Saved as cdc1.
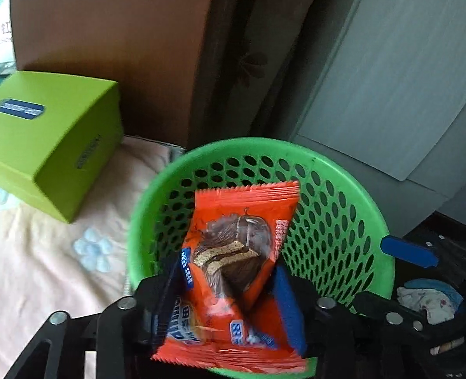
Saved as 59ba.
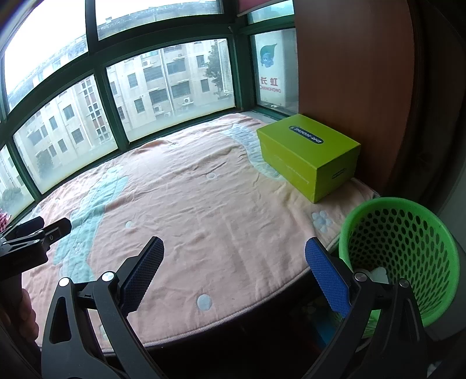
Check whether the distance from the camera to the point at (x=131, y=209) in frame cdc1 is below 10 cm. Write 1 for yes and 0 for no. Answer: 0
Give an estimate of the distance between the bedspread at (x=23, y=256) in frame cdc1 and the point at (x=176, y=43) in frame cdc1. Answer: 27.3 cm.
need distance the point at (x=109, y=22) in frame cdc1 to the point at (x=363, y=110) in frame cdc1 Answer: 47.9 cm.
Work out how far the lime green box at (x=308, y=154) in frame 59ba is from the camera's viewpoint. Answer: 30.0 cm.
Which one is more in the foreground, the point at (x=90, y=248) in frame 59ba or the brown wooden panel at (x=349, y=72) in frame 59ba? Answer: The brown wooden panel at (x=349, y=72) in frame 59ba.
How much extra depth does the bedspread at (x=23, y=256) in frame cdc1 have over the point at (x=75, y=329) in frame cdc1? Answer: 11.2 cm.
